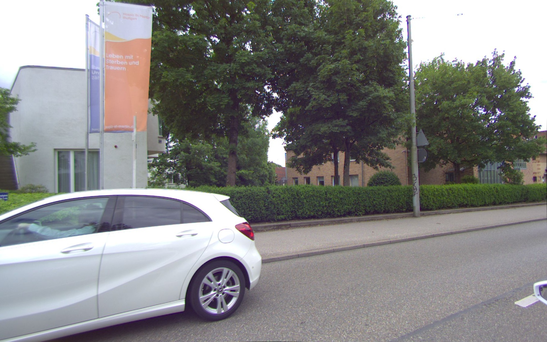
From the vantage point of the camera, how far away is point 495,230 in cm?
915

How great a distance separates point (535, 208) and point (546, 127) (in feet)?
163

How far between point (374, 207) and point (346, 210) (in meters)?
1.62

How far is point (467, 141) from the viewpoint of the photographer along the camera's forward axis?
24340mm

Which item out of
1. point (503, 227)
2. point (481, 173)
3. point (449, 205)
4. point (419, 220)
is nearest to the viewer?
point (503, 227)

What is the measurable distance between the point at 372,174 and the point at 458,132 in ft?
22.1

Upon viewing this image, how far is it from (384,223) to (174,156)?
25.6 meters

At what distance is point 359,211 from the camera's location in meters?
11.8

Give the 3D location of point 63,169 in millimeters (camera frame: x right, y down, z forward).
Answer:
(-11755, -184, 15523)

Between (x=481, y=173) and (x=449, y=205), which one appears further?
(x=481, y=173)

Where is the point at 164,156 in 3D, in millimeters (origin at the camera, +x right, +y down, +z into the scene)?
(-12556, -1755, 31749)

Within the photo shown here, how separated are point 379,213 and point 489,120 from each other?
12.9 metres

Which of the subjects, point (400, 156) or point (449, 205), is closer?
point (449, 205)

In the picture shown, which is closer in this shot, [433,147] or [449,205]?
[449,205]

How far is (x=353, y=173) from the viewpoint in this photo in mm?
30690

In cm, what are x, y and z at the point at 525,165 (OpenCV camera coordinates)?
(3990, -112, 4484)

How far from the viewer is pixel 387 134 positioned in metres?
12.4

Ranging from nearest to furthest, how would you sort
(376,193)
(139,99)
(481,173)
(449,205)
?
1. (139,99)
2. (376,193)
3. (449,205)
4. (481,173)

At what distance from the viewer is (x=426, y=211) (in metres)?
13.6

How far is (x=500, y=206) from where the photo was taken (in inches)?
679

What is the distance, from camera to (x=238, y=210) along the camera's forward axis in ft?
11.3

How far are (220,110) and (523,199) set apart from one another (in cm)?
2241

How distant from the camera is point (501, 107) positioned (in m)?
19.2
